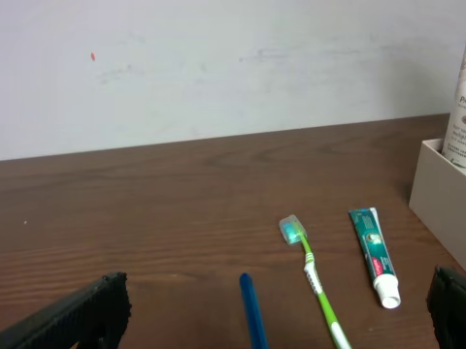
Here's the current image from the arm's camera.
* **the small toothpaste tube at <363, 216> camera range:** 14 in
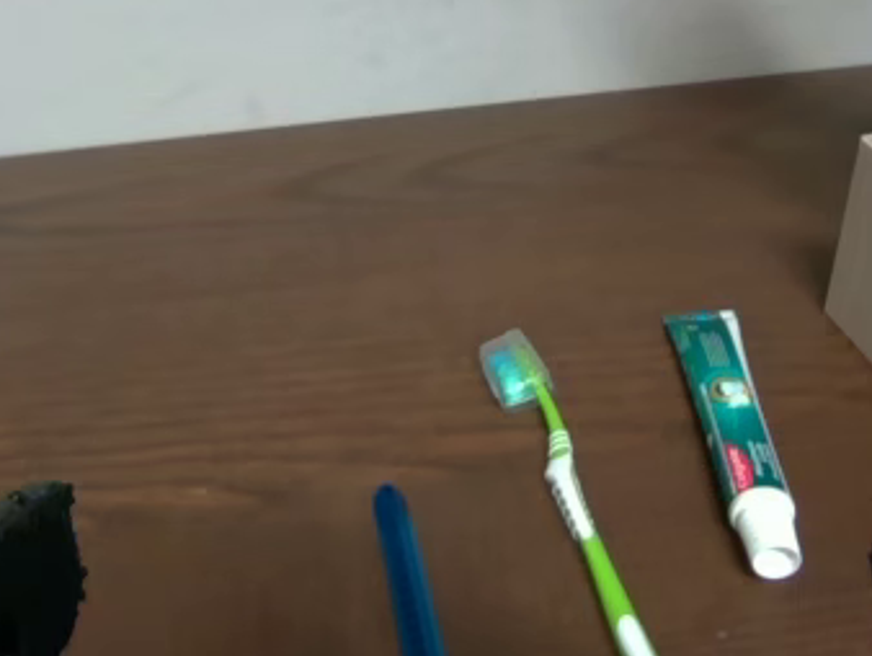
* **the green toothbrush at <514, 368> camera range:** 14 in
